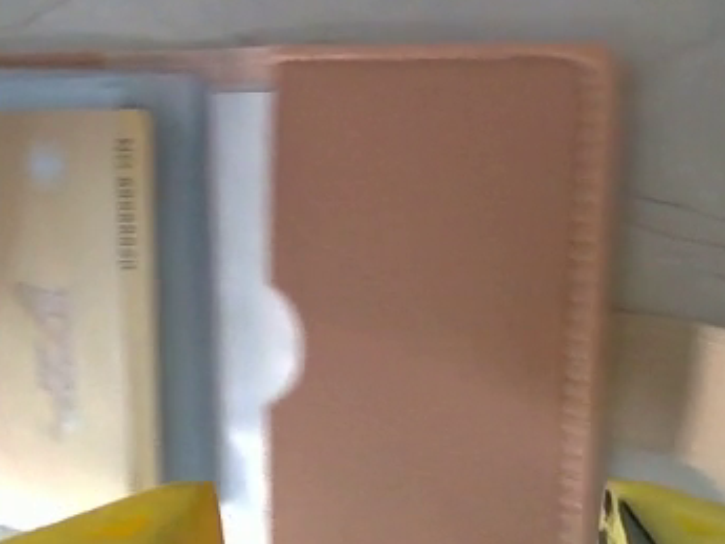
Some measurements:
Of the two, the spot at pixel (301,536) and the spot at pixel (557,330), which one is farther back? the spot at pixel (301,536)
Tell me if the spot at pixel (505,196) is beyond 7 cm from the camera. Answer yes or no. yes
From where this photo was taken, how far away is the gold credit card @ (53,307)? roughly 17.3 cm
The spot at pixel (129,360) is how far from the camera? roughly 16.5 cm
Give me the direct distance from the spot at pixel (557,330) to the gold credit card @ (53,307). roughly 10.3 cm
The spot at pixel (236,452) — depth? roughly 16.7 cm
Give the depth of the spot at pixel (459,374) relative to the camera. roughly 14.2 cm
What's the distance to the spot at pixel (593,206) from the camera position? roughly 12.8 cm
